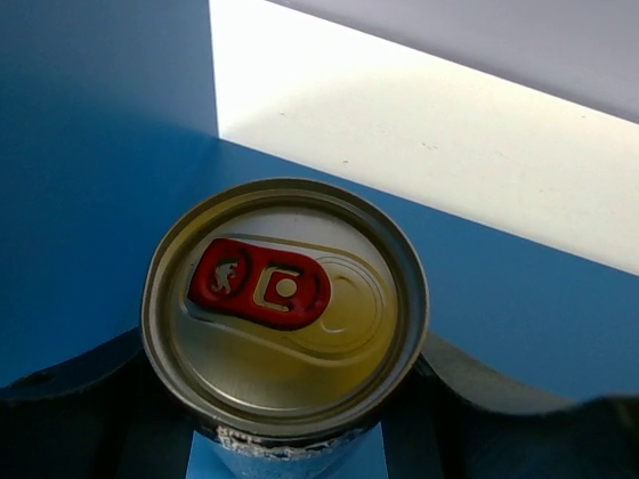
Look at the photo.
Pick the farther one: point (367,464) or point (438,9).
point (438,9)
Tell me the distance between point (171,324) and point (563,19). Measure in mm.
~334 millimetres
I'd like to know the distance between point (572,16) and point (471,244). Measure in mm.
~179 millimetres
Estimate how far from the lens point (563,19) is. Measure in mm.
~301 millimetres
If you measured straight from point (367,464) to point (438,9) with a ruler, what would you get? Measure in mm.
~328 millimetres
